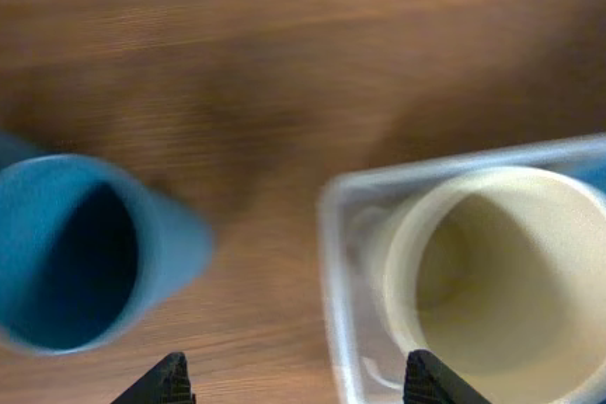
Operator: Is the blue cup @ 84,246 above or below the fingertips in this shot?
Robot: Above
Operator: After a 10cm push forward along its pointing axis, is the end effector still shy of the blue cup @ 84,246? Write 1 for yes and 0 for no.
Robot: 1
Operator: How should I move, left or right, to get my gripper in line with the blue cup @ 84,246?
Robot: Left
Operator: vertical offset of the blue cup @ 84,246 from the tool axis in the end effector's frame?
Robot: Down 8.6cm
